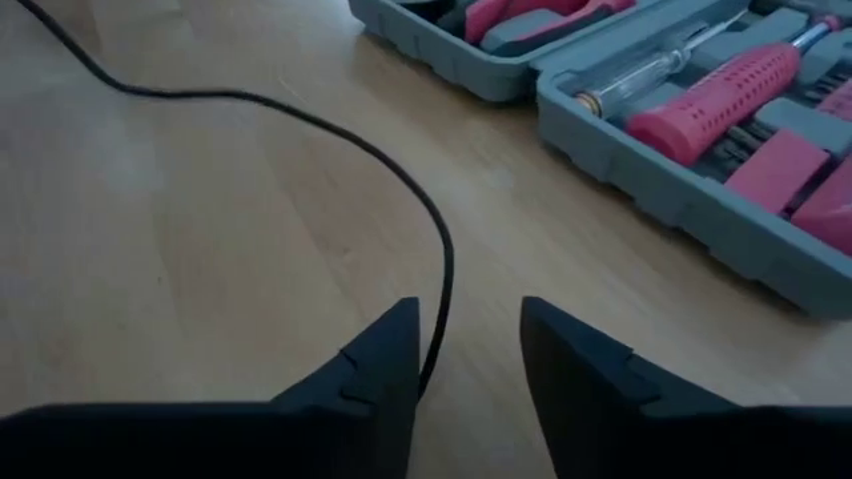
Determine if the end effector, advanced 100 millimeters along its pointing direction, would still be short of the tool kit at pixel x=690, y=91. Reply YES or NO.
Answer:
NO.
What planar nudge makes the fingers point straight at the tool kit at pixel x=690, y=91 in millimetres?
Answer:
right by 87, up by 52
